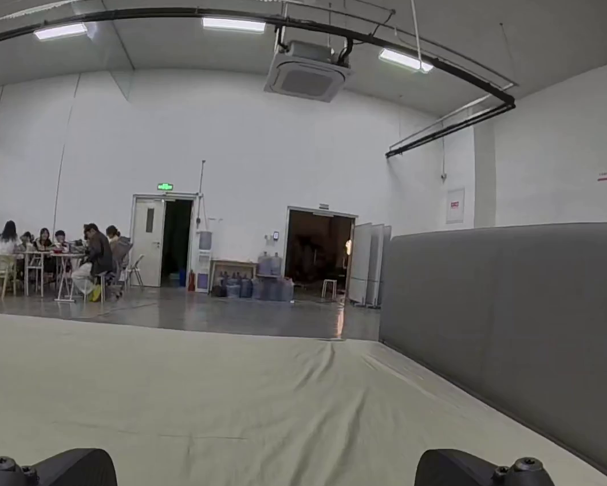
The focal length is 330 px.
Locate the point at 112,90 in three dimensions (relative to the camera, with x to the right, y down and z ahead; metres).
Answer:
(-4.319, -3.833, 6.401)

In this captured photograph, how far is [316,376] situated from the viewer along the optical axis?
3.030 feet

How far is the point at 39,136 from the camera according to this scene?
5.868 m

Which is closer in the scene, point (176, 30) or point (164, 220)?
point (176, 30)

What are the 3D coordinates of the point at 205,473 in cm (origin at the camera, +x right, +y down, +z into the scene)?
(-14.6, 35.1, 39.8)

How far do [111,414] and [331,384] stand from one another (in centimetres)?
59.6

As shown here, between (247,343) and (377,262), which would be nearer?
(247,343)

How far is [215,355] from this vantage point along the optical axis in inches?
40.35

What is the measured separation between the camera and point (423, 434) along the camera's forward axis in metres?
0.591

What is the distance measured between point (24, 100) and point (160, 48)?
12.648ft

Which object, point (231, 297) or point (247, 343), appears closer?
point (247, 343)

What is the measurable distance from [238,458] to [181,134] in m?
7.429

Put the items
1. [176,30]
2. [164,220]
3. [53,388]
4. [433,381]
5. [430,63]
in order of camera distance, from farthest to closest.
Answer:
1. [164,220]
2. [176,30]
3. [430,63]
4. [433,381]
5. [53,388]

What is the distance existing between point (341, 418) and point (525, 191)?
773.8cm

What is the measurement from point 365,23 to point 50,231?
7.656 meters

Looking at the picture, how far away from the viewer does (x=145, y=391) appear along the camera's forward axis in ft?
2.157

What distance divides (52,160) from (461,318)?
27.289 ft

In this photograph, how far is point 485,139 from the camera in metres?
7.323

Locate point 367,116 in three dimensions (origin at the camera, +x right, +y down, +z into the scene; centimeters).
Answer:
(164.7, -322.4, 791.3)

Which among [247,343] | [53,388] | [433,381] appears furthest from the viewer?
[247,343]

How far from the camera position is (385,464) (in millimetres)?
477

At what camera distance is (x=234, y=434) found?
1.754 feet

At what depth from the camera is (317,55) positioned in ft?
12.358
